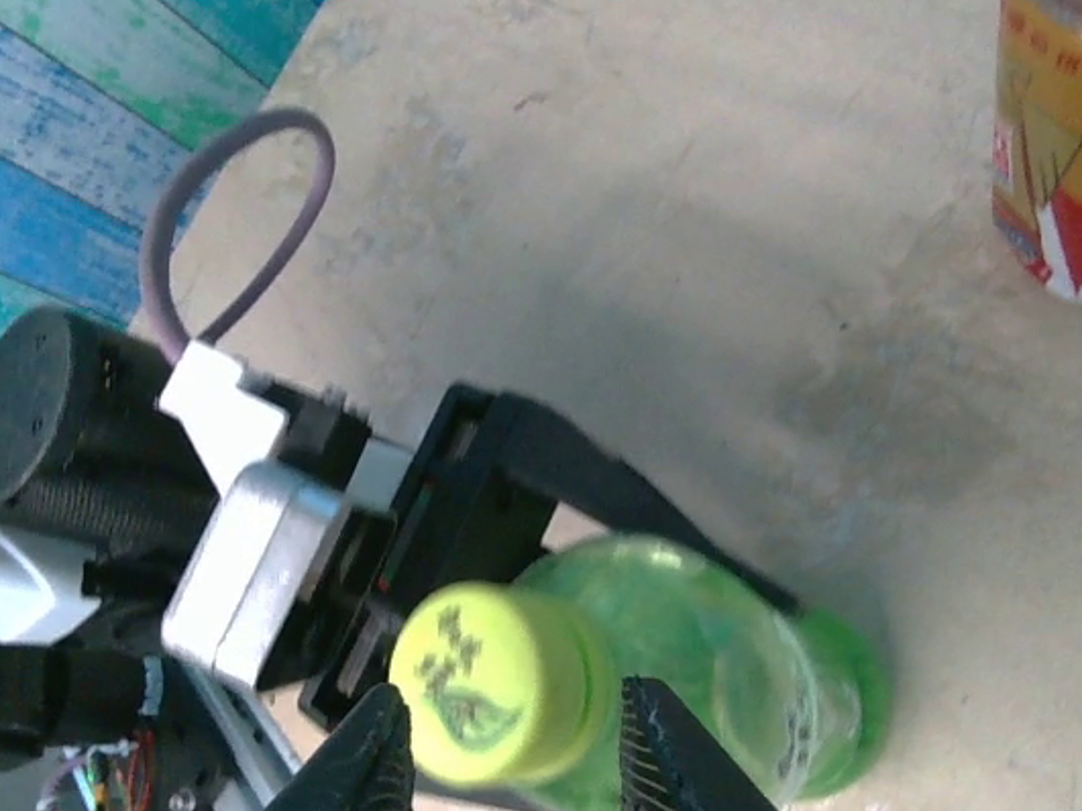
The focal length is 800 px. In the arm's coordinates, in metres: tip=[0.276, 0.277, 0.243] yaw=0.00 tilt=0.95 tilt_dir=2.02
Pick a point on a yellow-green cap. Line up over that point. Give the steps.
Yellow-green cap: at (500, 669)
Going straight down, the gripper lands at: (860, 725)
Gap right in the picture ~ -0.013 m
Gap up in the picture ~ 0.008 m
Picture right, in the arm's axes = (cos(yaw), sin(yaw)) = (cos(0.00), sin(0.00)) = (1.000, 0.000)
Picture up, in the arm's axes = (-sin(yaw), cos(yaw)) = (0.000, 1.000)
Move = gap right * picture right + gap up * picture up = -0.013 * (1.000, 0.000) + 0.008 * (0.000, 1.000) = (-0.013, 0.008) m
Goal = tip + move = (0.276, 0.277) + (-0.013, 0.008) = (0.263, 0.285) m
Length of the move = sqrt((-0.013)**2 + 0.008**2) = 0.015 m
Lined up before moving (within 0.02 m)? 0.015 < 0.02, so yes
